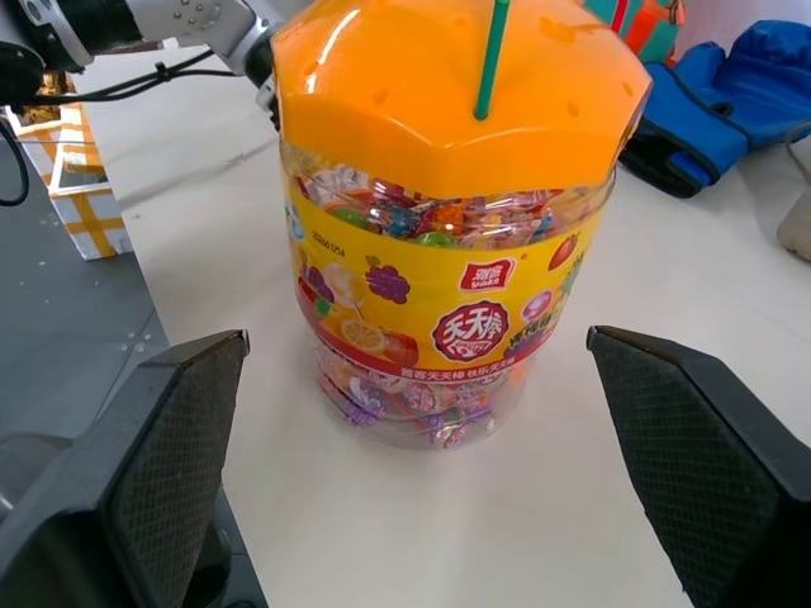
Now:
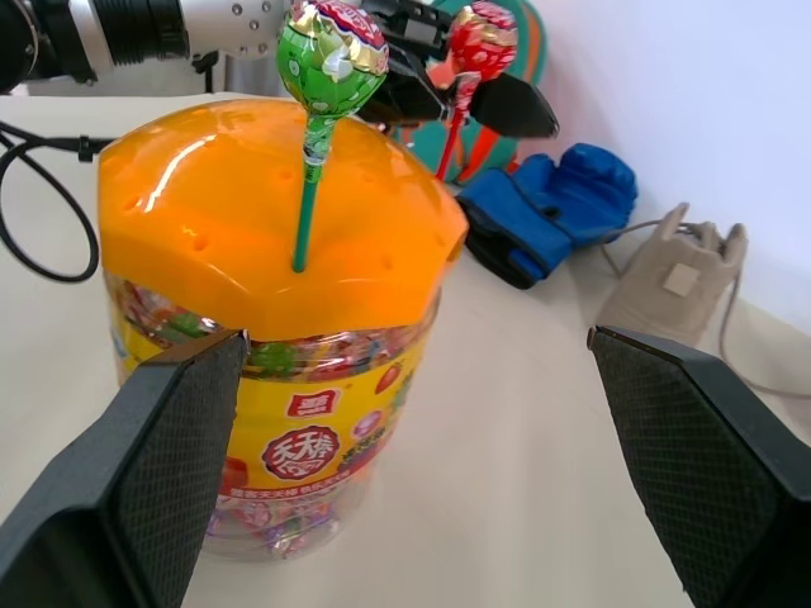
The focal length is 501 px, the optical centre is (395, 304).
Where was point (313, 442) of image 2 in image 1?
[484, 320]
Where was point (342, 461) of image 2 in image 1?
[509, 346]
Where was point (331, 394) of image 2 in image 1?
[505, 265]
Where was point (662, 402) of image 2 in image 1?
on the gripper
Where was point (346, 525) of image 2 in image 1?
[502, 424]
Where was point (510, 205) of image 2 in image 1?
[670, 103]
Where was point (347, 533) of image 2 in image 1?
[504, 432]
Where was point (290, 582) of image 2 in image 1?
[450, 471]
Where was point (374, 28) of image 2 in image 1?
out of view
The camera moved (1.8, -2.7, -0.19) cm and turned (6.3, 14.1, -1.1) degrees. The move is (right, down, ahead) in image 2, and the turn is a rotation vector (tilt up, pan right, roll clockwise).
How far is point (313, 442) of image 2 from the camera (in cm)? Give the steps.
In image 1: (484, 320)
Lens distortion: small
With the camera's turn undone = (484, 320) rotated by (-6.3, -14.1, 1.1) degrees = (359, 376)
Disparity in y = 376 - 442 = -66 px
Pixels from centre = 376 - 304 = 72 px
Depth = (focal length × move down - pixels from centre × move ahead) / disparity = (501 × (-2.7) - 72 × (-0.19)) / (-66) = (-1352.7 - (-13.68)) / (-66) = -1339.02 / (-66) = 20.3 cm
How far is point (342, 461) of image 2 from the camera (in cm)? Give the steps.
In image 1: (509, 346)
Lens distortion: small
With the camera's turn undone = (509, 346) rotated by (-6.3, -14.1, 1.1) degrees = (383, 402)
Disparity in y = 402 - 461 = -59 px
Pixels from centre = 402 - 304 = 98 px
Depth = (focal length × move down - pixels from centre × move ahead) / disparity = (501 × (-2.7) - 98 × (-0.19)) / (-59) = (-1352.7 - (-18.62)) / (-59) = -1334.08 / (-59) = 22.6 cm
